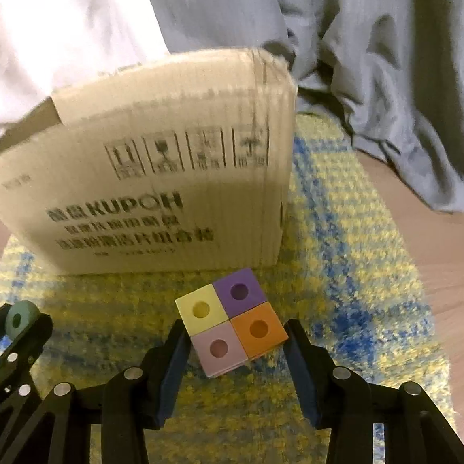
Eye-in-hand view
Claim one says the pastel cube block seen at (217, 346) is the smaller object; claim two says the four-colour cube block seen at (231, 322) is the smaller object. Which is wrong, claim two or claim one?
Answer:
Claim two.
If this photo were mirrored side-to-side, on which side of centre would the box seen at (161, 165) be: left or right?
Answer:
Right.
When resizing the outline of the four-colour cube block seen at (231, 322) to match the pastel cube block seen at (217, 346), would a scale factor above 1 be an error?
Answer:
Yes.
